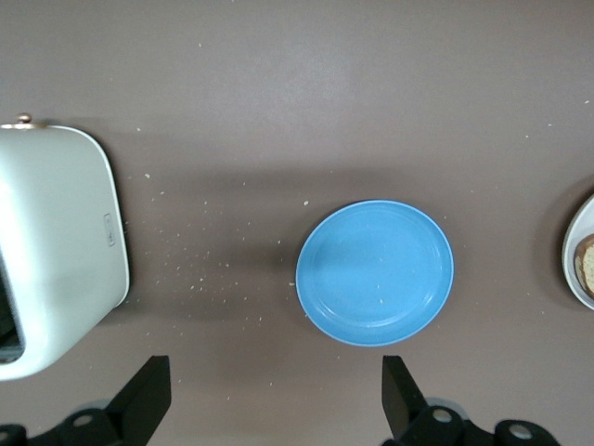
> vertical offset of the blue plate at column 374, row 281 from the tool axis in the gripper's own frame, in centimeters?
It's 3.6 cm down in the gripper's frame.
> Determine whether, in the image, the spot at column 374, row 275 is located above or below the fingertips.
In the image, the spot at column 374, row 275 is above the fingertips.
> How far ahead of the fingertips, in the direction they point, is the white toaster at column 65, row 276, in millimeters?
That'd be 169 mm.
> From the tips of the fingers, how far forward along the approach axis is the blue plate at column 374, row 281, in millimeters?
I'd say 307 mm.
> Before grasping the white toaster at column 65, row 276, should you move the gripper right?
nope
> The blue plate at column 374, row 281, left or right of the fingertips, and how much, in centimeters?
Best guess: 10.7 cm to the right.
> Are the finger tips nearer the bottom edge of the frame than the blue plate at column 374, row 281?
Yep.
